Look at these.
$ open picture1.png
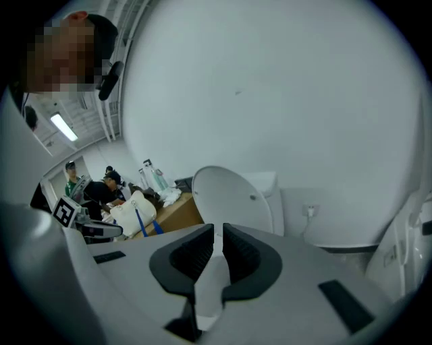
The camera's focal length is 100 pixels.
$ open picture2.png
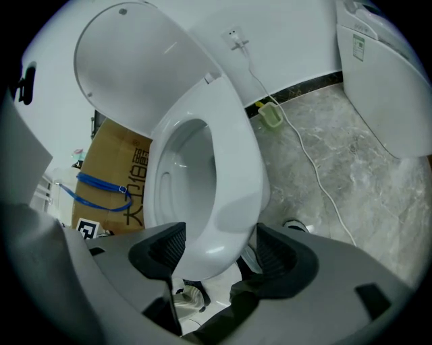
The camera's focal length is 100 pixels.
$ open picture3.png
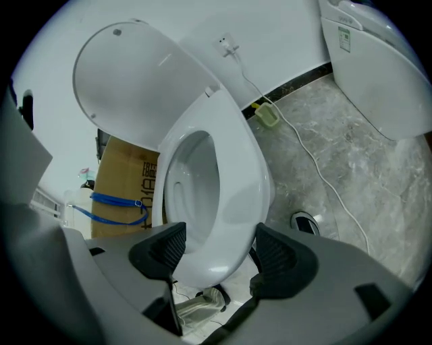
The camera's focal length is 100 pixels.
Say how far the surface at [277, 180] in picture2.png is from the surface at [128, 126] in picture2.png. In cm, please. Best guess: 67.9 cm.
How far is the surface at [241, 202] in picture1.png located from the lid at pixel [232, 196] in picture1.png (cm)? It comes to 3.3 cm.
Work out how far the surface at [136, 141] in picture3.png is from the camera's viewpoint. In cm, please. Roughly 32.9 cm.
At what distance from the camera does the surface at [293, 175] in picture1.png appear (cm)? Somewhere near 38.5 cm.
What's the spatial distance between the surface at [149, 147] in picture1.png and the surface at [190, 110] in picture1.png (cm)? ~108.5 cm
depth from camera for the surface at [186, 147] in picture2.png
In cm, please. About 37.5 cm from the camera.
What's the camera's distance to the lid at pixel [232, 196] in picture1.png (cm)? It's roughly 32.7 cm from the lens.
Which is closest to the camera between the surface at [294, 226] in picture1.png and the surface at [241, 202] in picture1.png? Going with the surface at [241, 202] in picture1.png.
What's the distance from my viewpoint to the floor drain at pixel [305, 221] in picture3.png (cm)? 33.8 cm.
